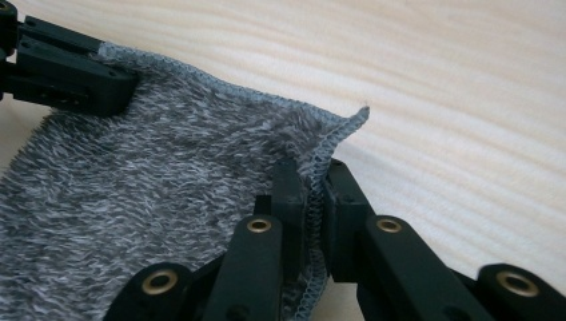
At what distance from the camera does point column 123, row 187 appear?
0.108 metres

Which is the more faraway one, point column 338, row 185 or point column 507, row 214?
point column 507, row 214

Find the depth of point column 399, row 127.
0.136 metres

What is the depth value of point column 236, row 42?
0.169 metres

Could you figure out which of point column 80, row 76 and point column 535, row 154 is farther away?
point column 535, row 154

